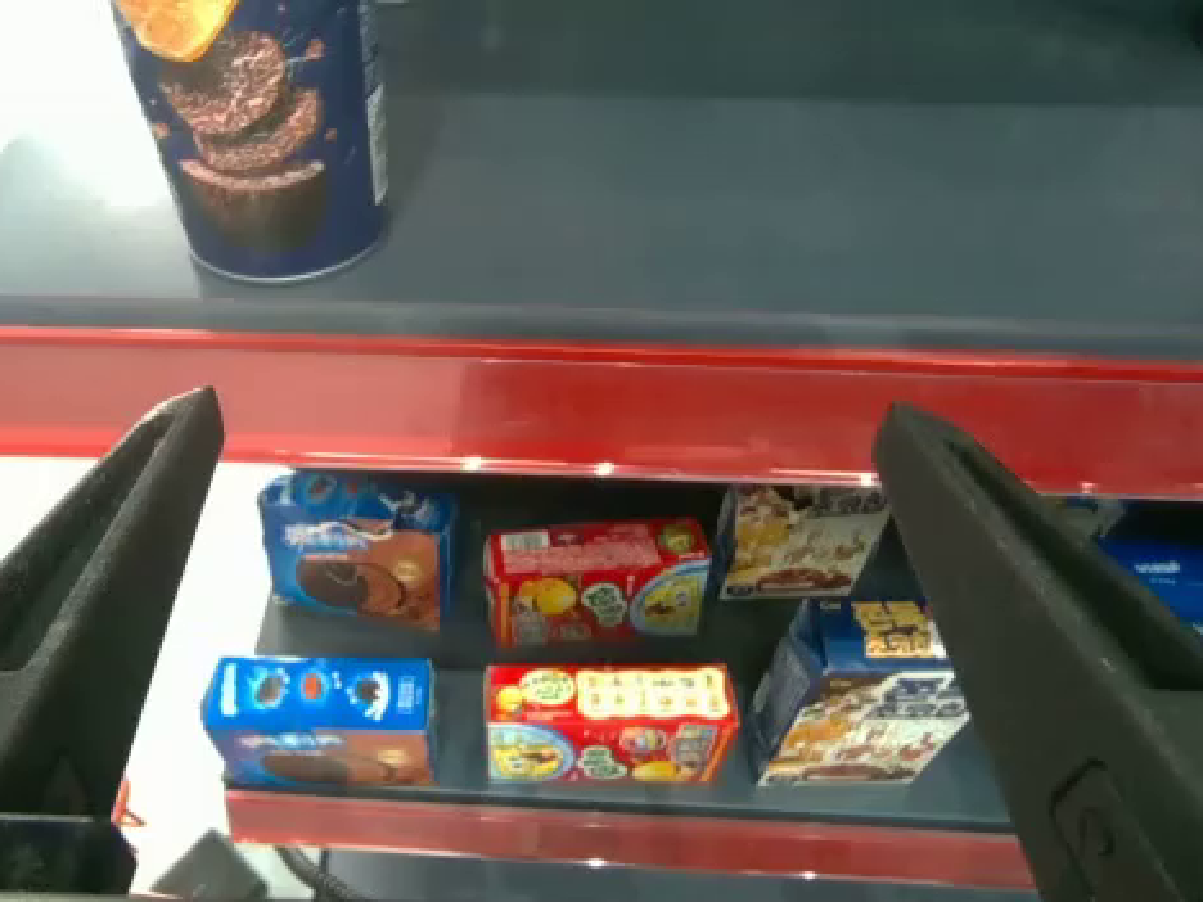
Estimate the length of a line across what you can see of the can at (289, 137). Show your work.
Real span ~ 6.2 cm
Endpoints: (155, 143), (382, 134)
Span in the image = sqrt((382 - 155)**2 + (143 - 134)**2) = 227 px
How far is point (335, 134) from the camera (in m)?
0.226
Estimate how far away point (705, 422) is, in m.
0.244
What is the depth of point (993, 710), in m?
0.098
